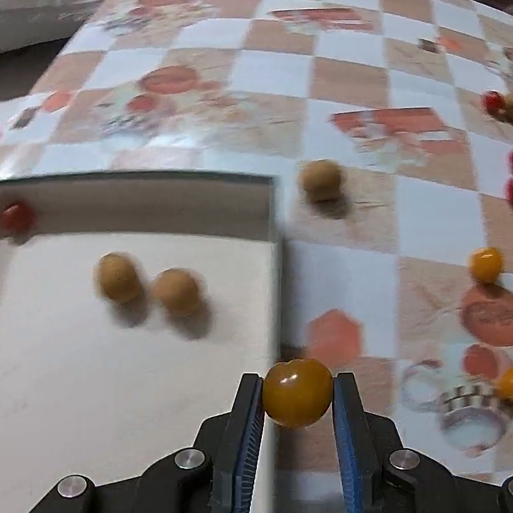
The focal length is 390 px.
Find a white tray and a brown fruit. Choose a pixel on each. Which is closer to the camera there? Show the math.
White tray: at (79, 387), depth ~ 17.8 cm
Brown fruit: at (320, 179), depth ~ 22.6 cm
Compare the depths: 17.8 < 22.6
Closer: white tray
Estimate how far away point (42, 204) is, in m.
0.212
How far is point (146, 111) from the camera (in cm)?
26.3
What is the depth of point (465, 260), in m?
0.236
